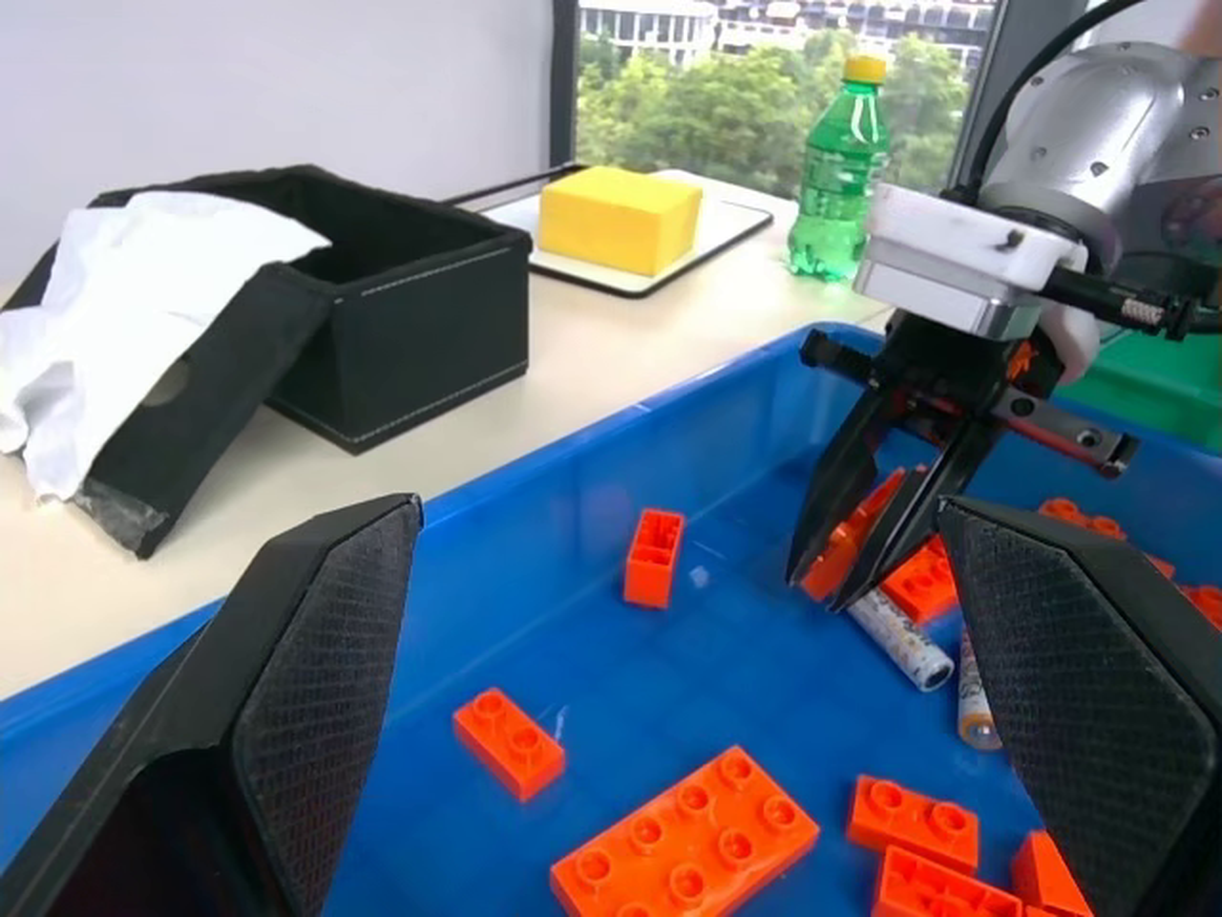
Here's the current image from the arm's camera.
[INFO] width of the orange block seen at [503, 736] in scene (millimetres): 17
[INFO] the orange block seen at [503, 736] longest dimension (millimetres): 31
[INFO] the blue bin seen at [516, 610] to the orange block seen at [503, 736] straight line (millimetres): 49
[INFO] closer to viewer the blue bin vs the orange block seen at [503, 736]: orange block
